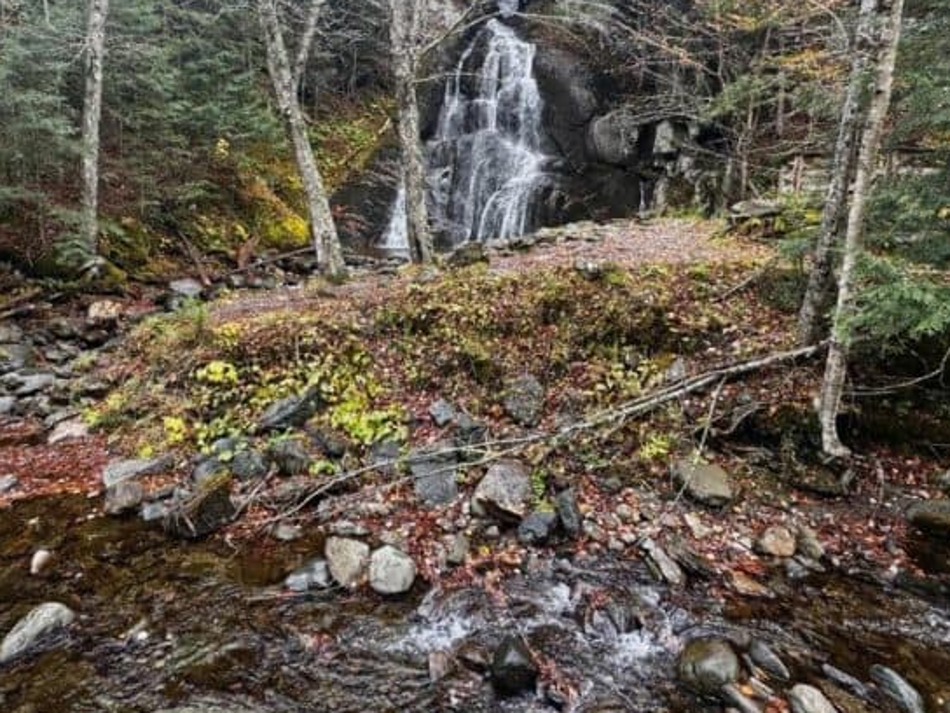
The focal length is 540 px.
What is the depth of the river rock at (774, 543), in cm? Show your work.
Edge pixels: (756, 543), (797, 543)
Real size ~ 36.8 cm
Apparent size = 797 - 756 = 41 px
Depth = focal length * real size / apparent size = 540 * 36.8 / 41 = 484.7 cm
